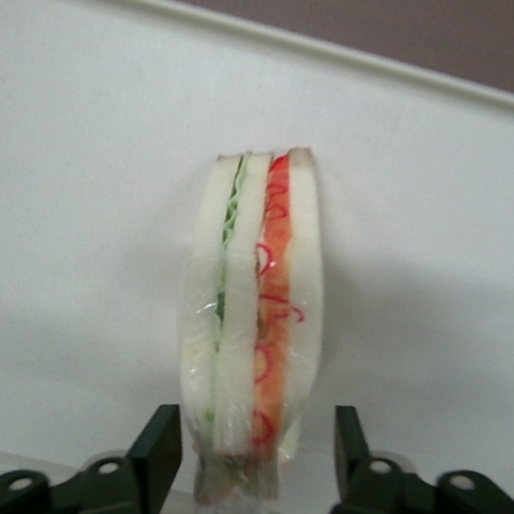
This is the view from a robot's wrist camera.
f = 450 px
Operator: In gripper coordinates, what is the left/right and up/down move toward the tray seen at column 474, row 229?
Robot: 103 mm to the right, then 68 mm up
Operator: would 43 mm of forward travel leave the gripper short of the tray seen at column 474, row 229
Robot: yes
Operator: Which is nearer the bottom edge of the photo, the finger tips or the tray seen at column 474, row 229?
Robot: the finger tips
